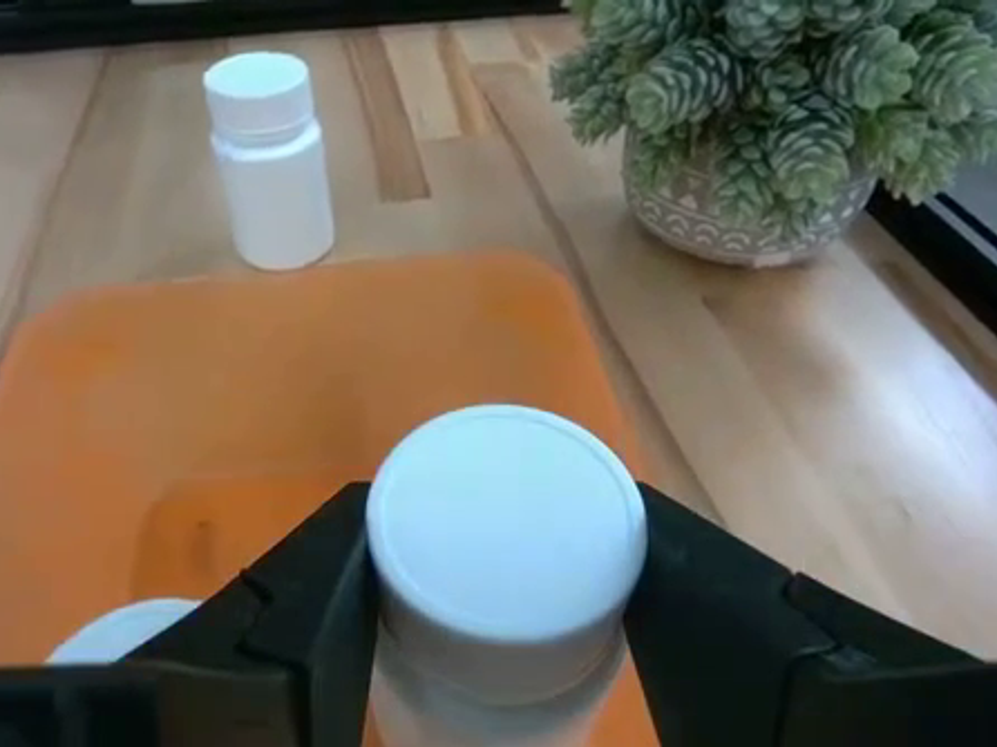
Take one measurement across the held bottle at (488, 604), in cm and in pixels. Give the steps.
Actual size ≈ 3.0 cm
Endpoints: (381, 604), (627, 604)
Size in the image = 627 − 381 = 246 px
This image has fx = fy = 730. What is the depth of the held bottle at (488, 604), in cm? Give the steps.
Depth = focal length × actual size ÷ size in the image = 730 × 3.0 ÷ 246 = 8.9 cm
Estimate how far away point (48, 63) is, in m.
0.423
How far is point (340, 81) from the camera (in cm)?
40.8
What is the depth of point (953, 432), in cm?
23.2
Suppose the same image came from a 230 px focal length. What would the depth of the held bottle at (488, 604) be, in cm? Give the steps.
Depth = focal length × actual size ÷ size in the image = 230 × 3.0 ÷ 246 = 2.8 cm
